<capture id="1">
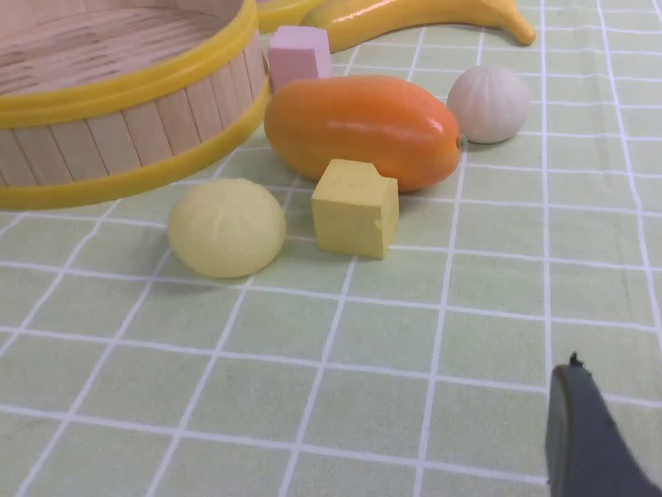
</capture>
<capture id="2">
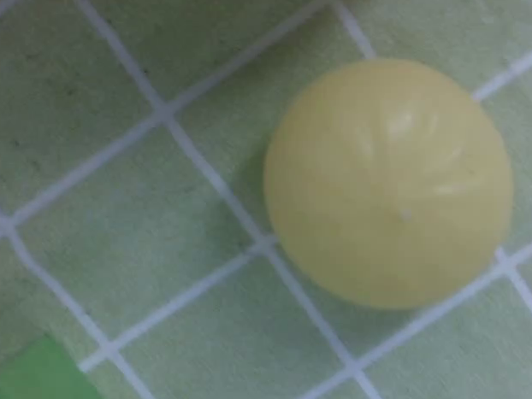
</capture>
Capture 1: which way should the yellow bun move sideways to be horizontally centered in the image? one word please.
right

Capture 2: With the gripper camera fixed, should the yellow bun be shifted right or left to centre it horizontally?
left

